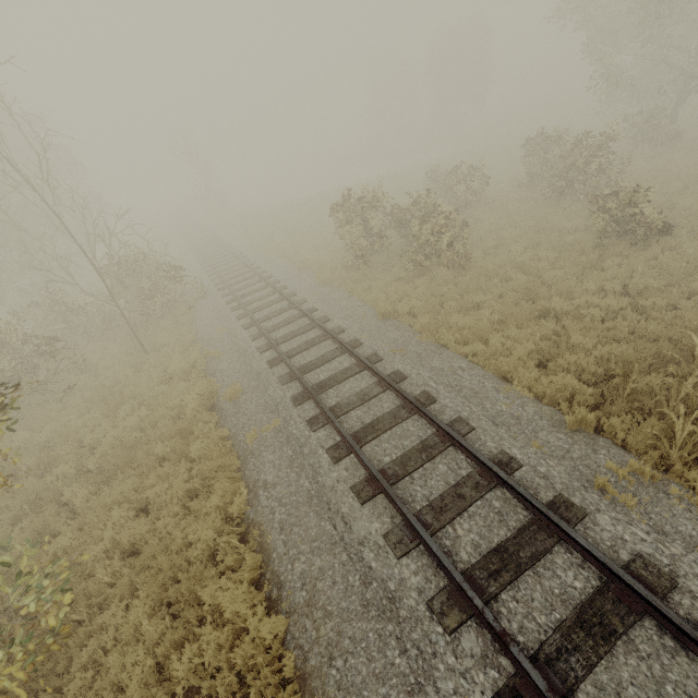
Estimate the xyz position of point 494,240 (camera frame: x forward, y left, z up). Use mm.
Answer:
(13875, -5788, 4314)

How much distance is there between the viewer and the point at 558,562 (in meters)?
4.48

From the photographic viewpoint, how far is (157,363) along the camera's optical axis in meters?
12.4

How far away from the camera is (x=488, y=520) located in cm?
511

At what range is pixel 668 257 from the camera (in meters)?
10.3

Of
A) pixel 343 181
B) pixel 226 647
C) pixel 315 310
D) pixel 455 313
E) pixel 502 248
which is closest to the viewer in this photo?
pixel 226 647

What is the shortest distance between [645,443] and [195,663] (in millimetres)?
7616

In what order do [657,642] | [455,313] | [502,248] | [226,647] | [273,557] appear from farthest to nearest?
[502,248] > [455,313] > [273,557] > [226,647] > [657,642]

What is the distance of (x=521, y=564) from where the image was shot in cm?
450

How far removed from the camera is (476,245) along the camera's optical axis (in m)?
15.0

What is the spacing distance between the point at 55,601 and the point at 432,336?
29.3 feet

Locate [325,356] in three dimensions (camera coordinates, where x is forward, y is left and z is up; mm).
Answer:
(9617, 646, -195)

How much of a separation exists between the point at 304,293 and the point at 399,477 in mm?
9326

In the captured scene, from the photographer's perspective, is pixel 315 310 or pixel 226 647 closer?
pixel 226 647

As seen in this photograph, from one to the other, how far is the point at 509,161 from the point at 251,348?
24.7 metres

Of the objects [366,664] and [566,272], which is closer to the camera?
[366,664]

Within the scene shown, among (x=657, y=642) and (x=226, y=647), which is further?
(x=226, y=647)

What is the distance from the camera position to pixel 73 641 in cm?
545

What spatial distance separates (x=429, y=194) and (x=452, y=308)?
566 centimetres

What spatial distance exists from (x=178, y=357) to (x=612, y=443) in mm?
12299
